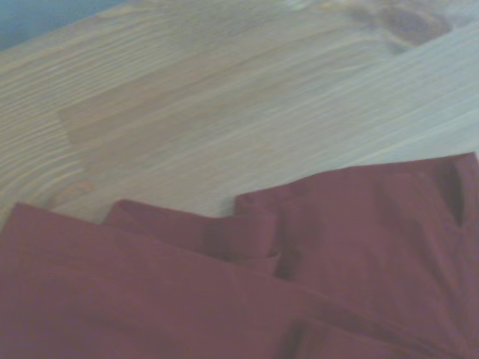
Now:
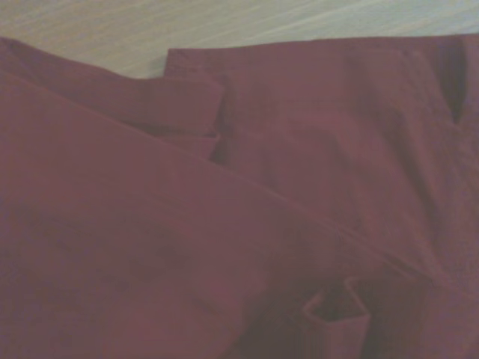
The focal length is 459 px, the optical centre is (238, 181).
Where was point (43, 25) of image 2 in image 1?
[150, 176]
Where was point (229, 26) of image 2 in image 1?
[293, 166]
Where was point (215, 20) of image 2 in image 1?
[282, 162]
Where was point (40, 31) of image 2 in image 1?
[148, 181]
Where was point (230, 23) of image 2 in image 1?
[293, 163]
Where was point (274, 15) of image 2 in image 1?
[327, 154]
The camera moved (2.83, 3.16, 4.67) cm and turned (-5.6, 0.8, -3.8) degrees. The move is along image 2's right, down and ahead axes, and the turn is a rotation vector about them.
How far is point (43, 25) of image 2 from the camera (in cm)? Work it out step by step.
Match in image 1: (150, 176)
Lens distortion: small
Without the rotation = (150, 176) rotated by (5.6, -0.8, 3.8) degrees = (145, 125)
Shift in x = 145 - 43 = 102 px
Pixels from centre = 145 - 238 = -93 px
Depth = (focal length * move right - pixels from centre * move ahead) / shift = (459 * 2.83 - (-93) * 4.67) / 102 = (1298.97 - (-434.31)) / 102 = 1733.28 / 102 = 17.0 cm
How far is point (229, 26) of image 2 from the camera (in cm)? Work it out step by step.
Match in image 1: (293, 166)
Lens distortion: small
Without the rotation = (293, 166) rotated by (5.6, -0.8, 3.8) degrees = (289, 124)
Shift in y = 124 - 26 = 98 px
Pixels from centre = 124 - 181 = -57 px
Depth = (focal length * move down - pixels from centre * move ahead) / shift = (459 * 3.16 - (-57) * 4.67) / 98 = (1450.44 - (-266.19)) / 98 = 1716.63 / 98 = 17.5 cm
